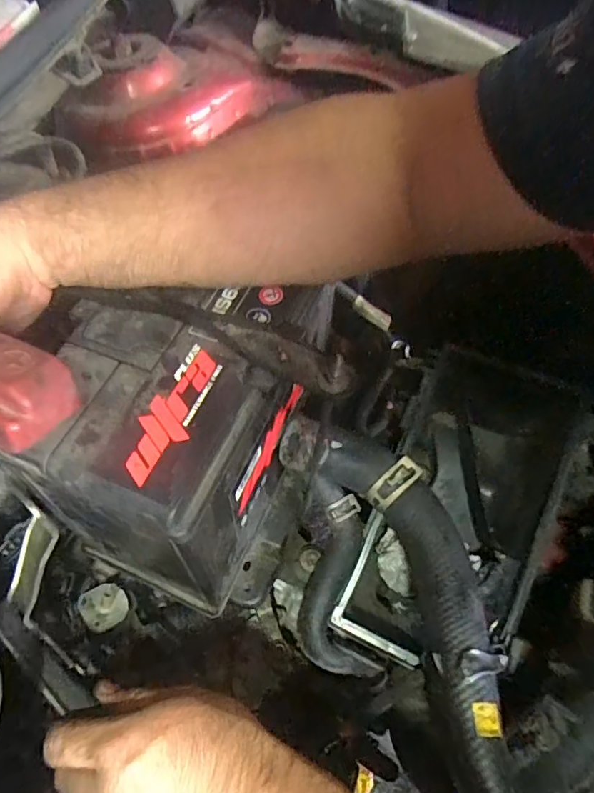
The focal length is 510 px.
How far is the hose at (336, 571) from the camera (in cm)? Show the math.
Edge pixels: (317, 475), (346, 676)
Physical size ≈ 15.8 cm
Apparent size = sqrt((346 - 317)^2 + (676 - 475)^2) = 203 px
Distance = focal length * physical size / apparent size = 510 * 15.8 / 203 = 39.7 cm
